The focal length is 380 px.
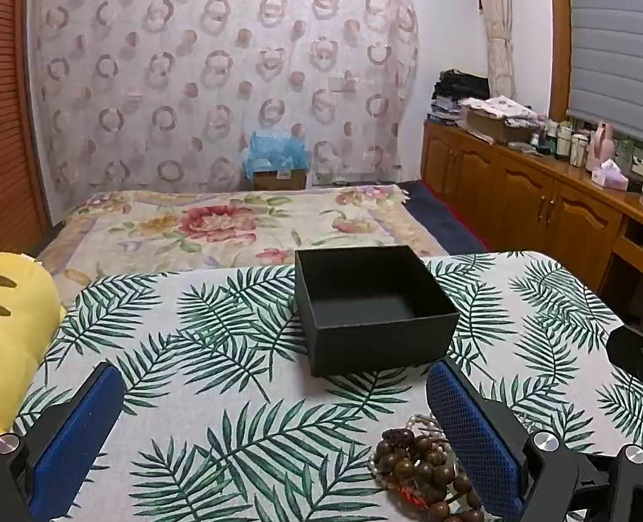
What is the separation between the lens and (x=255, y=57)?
1874mm

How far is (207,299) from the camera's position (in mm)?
397

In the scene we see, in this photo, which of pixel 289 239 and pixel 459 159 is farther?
pixel 459 159

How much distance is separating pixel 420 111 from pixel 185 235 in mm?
1784

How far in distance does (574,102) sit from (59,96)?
288.6cm

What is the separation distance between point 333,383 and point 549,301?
31.4 centimetres

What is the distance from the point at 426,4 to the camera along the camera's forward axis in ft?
6.24

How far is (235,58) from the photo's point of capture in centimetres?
184.3

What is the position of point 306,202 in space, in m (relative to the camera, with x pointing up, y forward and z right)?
(0.227, 1.447, -0.055)

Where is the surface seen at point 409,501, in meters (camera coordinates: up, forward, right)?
(-0.160, 0.210, 0.064)

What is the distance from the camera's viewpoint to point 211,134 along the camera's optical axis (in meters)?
2.01

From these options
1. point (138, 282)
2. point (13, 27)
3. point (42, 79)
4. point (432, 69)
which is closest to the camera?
point (138, 282)

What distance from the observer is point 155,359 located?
31.0cm

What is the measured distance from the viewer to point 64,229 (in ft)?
3.52

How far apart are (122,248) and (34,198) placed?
0.43m

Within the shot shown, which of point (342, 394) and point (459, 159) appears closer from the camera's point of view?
point (342, 394)

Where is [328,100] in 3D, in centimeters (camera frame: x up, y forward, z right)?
(94.9, 208.9, 5.8)

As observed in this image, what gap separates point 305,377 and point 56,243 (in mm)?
1068

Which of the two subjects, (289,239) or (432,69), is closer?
(289,239)

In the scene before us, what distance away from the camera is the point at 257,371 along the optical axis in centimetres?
31.1

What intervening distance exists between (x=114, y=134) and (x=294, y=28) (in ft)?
3.96

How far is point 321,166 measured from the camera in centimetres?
225.5

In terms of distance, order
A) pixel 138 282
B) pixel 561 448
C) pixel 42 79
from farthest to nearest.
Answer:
pixel 42 79 → pixel 138 282 → pixel 561 448
